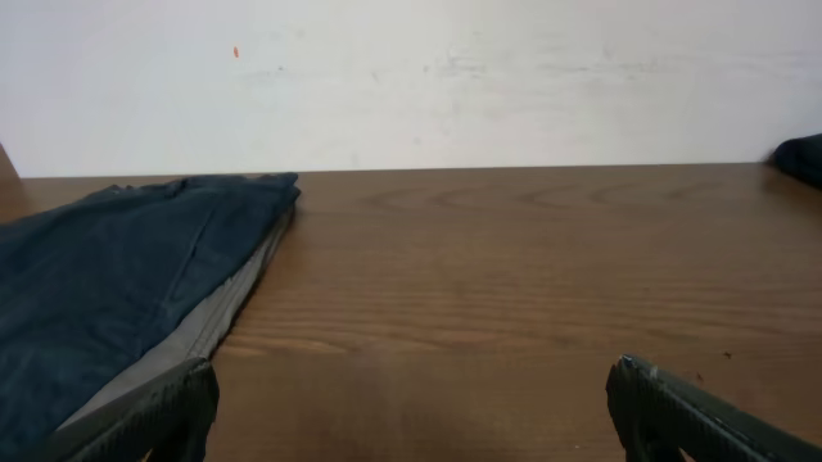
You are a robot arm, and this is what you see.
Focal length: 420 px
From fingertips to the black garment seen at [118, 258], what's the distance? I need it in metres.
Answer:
0.34 meters
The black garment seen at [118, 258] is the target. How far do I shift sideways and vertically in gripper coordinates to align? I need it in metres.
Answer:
left by 0.24 meters, then down by 0.10 meters
